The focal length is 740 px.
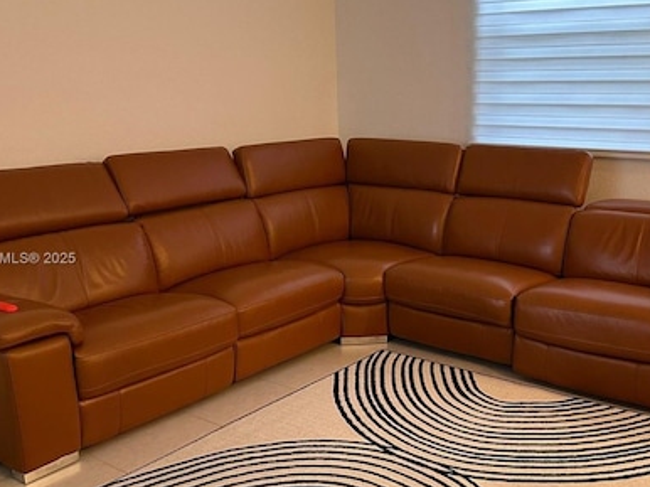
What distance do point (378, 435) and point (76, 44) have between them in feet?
7.69

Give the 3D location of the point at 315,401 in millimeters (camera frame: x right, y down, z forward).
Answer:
(-38, 700, 3258)

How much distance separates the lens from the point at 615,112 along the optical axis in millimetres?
3896

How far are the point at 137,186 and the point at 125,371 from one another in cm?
111

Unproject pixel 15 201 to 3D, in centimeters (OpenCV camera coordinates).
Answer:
(-129, -17, 324)

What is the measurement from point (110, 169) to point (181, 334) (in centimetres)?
104

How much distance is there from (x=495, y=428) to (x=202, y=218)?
6.02 feet

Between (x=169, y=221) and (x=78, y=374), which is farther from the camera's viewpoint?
(x=169, y=221)

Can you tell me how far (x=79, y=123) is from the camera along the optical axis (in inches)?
148

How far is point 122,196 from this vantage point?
11.8 feet

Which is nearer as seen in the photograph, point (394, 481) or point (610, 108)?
point (394, 481)

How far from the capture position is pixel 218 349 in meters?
3.21

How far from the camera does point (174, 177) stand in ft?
12.5

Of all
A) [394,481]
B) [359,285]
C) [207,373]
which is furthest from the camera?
[359,285]

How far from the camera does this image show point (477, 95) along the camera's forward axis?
14.6ft

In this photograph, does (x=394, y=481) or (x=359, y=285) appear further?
(x=359, y=285)

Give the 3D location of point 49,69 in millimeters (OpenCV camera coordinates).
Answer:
(-1276, -808, 3606)

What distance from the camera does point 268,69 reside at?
4.66m

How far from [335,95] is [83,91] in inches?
75.0

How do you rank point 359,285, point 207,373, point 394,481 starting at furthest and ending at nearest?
point 359,285, point 207,373, point 394,481

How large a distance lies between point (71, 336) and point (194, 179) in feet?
4.50

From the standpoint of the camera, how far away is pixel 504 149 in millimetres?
4107

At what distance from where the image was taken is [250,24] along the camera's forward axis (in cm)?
451
